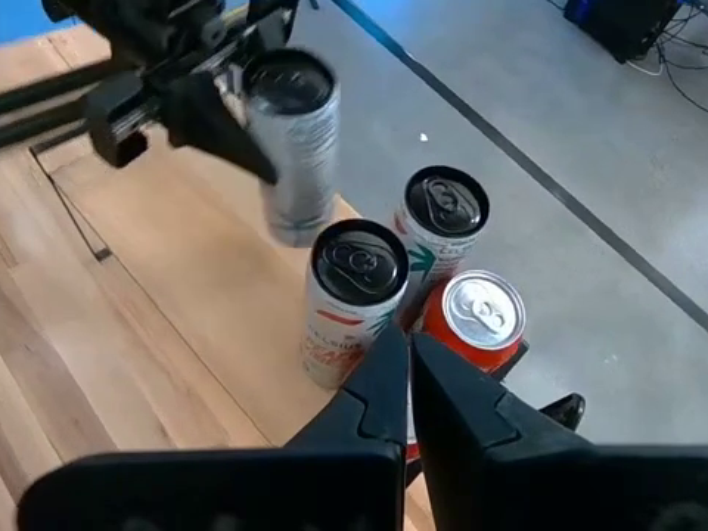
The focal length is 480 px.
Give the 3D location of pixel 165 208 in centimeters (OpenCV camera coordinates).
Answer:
(-17.0, -5.2, 44.0)

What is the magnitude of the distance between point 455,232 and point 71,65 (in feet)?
2.223

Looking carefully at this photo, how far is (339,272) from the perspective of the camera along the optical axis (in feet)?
0.844

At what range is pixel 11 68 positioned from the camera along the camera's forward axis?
684 mm

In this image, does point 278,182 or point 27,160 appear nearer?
point 278,182

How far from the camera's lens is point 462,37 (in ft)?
7.605

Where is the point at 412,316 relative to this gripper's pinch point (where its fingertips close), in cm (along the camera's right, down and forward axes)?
(2.6, 1.7, 22.4)

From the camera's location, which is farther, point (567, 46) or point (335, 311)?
point (567, 46)

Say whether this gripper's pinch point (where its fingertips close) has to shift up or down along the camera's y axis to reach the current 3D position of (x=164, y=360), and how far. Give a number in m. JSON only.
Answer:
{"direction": "down", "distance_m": 0.083}

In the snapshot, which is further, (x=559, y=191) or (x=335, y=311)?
(x=559, y=191)

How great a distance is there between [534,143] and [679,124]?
83.2 cm

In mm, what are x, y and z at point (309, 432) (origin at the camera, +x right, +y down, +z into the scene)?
(-6, 22, 63)

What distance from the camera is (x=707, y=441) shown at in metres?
1.431

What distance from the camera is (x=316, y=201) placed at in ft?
1.140

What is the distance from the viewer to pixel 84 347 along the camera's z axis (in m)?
0.514

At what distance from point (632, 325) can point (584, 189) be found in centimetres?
59.9

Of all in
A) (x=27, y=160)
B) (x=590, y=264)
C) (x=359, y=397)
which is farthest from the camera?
(x=590, y=264)

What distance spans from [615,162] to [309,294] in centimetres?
214.4

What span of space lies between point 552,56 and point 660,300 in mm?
1354

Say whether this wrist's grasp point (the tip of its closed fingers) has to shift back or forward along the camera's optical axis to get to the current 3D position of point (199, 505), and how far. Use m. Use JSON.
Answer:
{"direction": "back", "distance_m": 0.073}

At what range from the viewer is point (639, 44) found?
232.0 cm

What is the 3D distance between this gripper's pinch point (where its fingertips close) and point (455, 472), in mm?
41

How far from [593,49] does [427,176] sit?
266.8cm

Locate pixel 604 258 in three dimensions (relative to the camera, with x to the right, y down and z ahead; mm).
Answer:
(933, -25, 1742)

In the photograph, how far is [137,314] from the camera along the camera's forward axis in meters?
0.539

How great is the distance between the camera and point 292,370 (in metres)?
0.382

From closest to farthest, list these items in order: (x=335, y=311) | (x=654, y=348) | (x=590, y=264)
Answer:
1. (x=335, y=311)
2. (x=654, y=348)
3. (x=590, y=264)
